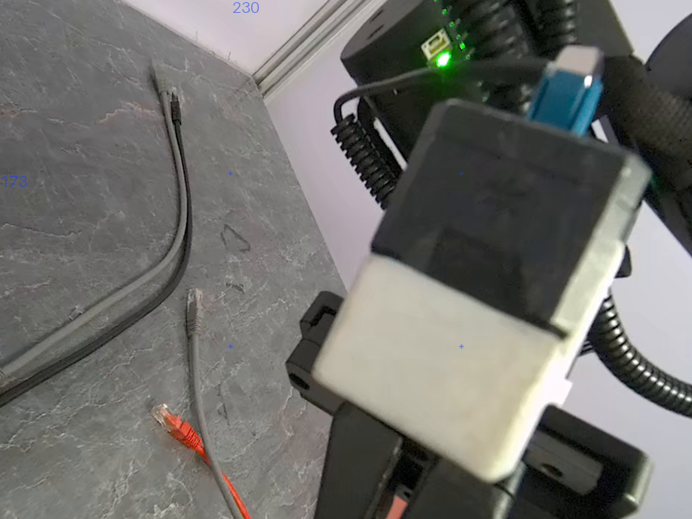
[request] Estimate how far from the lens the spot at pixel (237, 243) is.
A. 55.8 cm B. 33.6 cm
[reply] A
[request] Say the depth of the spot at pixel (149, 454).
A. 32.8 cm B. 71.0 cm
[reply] A
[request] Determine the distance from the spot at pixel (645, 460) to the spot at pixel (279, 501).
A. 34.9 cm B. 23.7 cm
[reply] A
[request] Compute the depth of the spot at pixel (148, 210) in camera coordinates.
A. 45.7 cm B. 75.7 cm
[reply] A
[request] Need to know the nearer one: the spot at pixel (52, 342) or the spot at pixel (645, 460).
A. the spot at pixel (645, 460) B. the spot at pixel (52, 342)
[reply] A
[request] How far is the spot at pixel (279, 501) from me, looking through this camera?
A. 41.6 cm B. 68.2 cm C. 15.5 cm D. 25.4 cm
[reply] A
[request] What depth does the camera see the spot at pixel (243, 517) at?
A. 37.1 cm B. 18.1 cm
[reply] A
